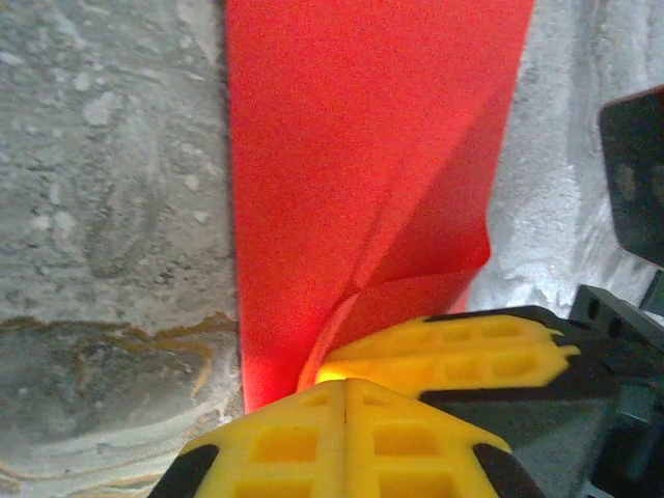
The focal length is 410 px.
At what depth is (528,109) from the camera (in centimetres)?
13.9

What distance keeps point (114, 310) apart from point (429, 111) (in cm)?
8.6

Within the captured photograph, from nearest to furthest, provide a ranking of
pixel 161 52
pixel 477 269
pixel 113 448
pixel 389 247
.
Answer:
pixel 161 52 < pixel 113 448 < pixel 389 247 < pixel 477 269

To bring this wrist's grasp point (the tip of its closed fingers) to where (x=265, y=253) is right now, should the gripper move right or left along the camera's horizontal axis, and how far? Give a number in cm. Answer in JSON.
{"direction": "left", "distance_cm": 1.7}

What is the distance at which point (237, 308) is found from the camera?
9.1 centimetres

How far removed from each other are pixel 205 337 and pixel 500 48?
11.0cm

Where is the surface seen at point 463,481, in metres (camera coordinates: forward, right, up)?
(0.054, 0.017, -0.031)

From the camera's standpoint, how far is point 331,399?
0.079 m

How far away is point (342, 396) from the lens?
7.9cm

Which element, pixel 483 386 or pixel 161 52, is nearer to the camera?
pixel 161 52

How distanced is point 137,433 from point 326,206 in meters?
0.065

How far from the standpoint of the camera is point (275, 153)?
0.269 feet

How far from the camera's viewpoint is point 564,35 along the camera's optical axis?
13.6 centimetres

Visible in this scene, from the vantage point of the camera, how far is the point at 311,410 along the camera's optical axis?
0.244 ft

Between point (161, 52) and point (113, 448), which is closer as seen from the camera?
point (161, 52)

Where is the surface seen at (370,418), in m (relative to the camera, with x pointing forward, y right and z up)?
(0.071, 0.006, -0.030)

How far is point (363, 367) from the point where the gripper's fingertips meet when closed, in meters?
0.016

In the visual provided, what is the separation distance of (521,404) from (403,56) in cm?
7.9

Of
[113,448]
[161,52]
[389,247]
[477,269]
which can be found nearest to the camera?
[161,52]

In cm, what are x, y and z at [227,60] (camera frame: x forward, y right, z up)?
(6.9, -1.9, 3.2)

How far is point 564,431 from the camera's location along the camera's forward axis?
7.9 cm

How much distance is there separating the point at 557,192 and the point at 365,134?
0.126 meters

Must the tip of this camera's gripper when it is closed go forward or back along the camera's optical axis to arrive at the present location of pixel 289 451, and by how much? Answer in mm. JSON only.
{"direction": "back", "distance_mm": 21}

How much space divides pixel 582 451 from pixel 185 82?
100 mm

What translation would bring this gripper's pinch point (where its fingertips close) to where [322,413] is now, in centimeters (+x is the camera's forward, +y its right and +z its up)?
(-2.0, -0.4, 0.6)

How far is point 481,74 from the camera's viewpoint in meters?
0.114

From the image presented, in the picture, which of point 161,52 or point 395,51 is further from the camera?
point 395,51
